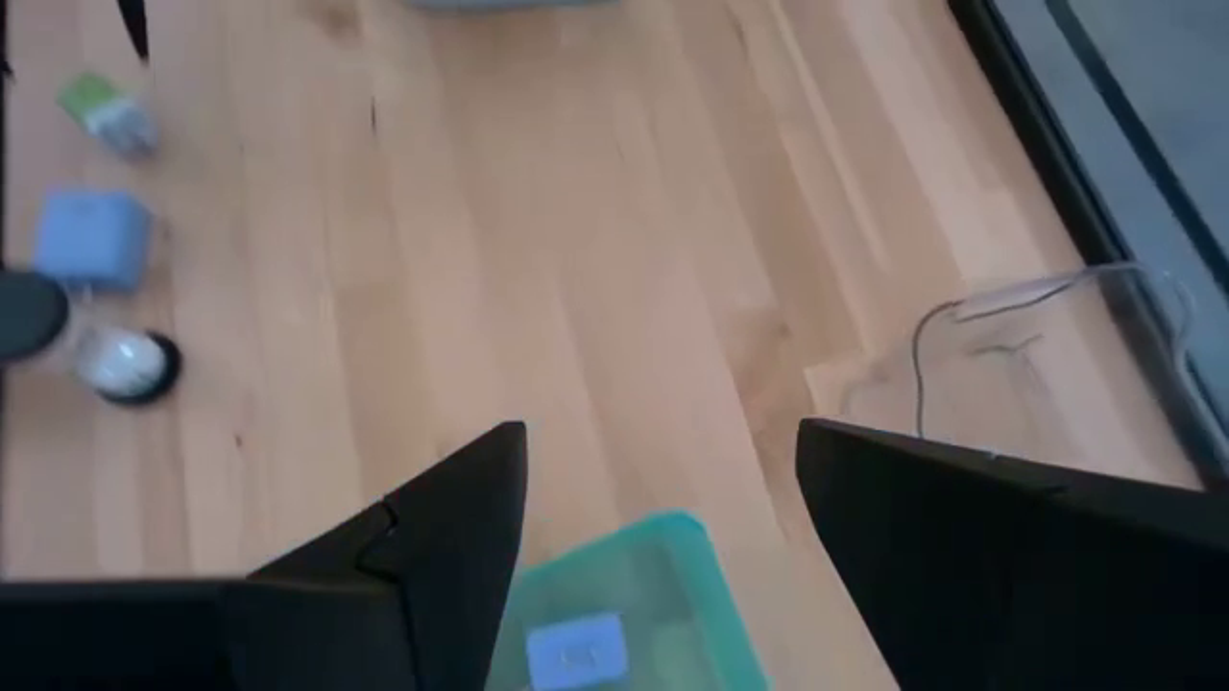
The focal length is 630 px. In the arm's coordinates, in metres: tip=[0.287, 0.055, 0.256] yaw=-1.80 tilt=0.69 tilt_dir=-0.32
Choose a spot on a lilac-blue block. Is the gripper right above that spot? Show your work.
Lilac-blue block: pixel (91, 246)
Where the gripper would land: (596, 526)
Gap right in the image ≈ -0.301 m
Gap up in the image ≈ 0.154 m
Image right, in the arm's axes = (cos(yaw), sin(yaw)) = (cos(-1.80), sin(-1.80)) = (-0.227, -0.974)
Image up, in the arm's axes = (-sin(yaw), cos(yaw)) = (0.974, -0.227)
Move = gap right · image right + gap up · image up = -0.301 · (-0.227, -0.974) + 0.154 · (0.974, -0.227) = (0.218, 0.258) m
Target = tip + move = (0.287, 0.055) + (0.218, 0.258) = (0.505, 0.313) m
Distance to move = √(0.218² + 0.258²) = 0.338 m
Lined up (within 0.02 m)? 0.338 ≥ 0.02, so no
